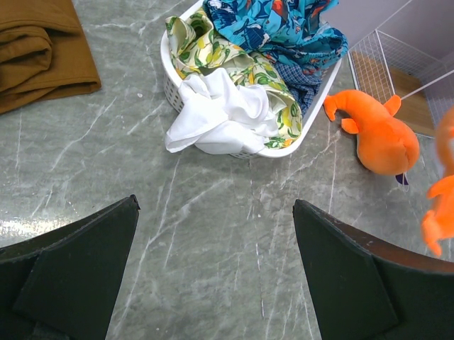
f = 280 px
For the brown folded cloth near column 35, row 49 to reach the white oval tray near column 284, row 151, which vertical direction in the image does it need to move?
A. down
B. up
A

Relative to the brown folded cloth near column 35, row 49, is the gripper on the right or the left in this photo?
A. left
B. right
B

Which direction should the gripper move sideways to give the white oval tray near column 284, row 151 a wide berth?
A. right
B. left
B

